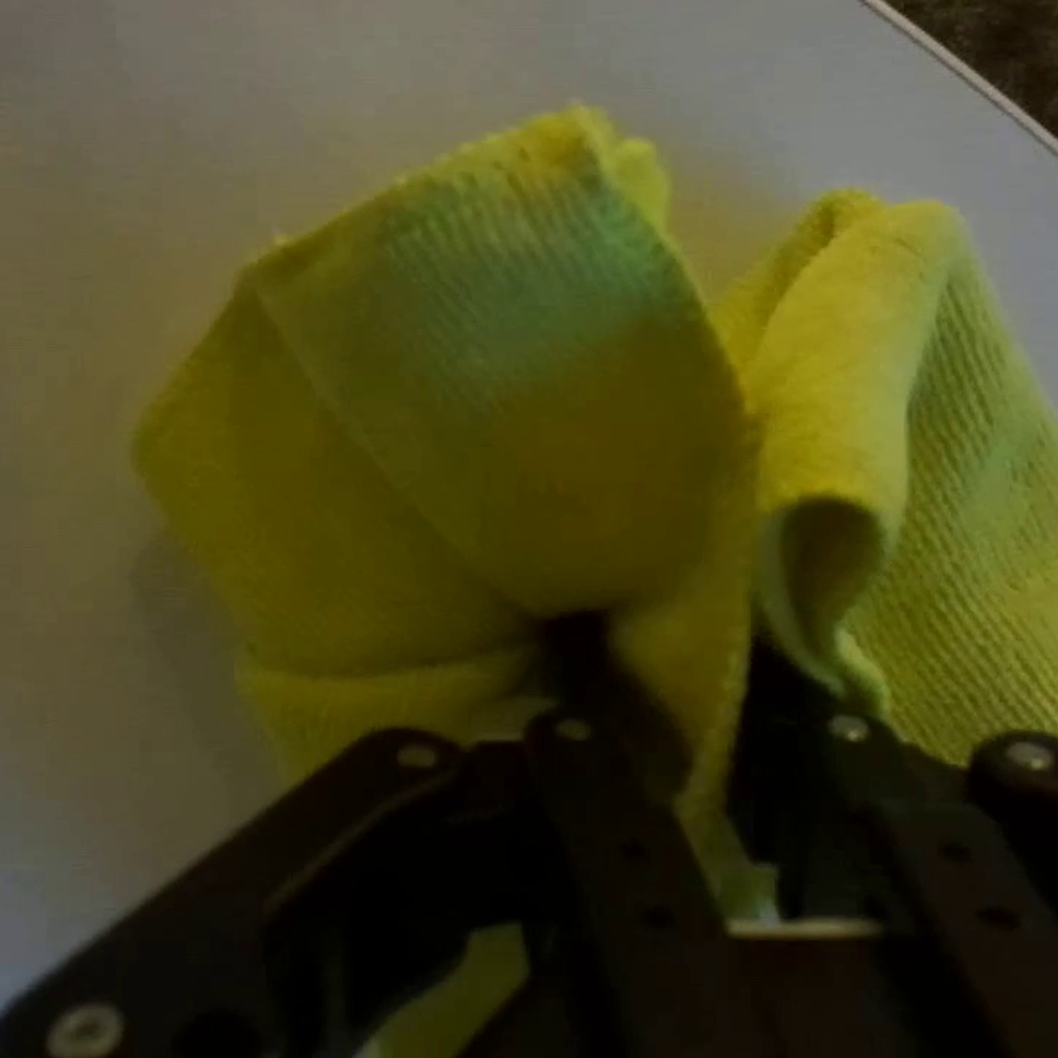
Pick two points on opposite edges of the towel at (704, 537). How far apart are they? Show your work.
True size ≈ 13.1 cm
Endpoints: (272, 741), (1034, 382)
Apparent size = √((1034 - 272)² + (741 - 382)²) = 842 px
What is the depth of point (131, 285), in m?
0.187
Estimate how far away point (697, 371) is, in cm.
13.7
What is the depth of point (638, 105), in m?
0.184
